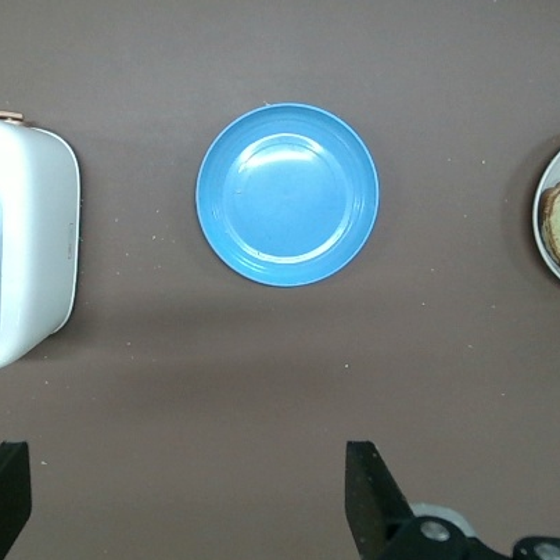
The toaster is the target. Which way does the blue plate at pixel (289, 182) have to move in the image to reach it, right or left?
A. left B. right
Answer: A.
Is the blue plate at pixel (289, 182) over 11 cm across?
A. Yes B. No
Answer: A.
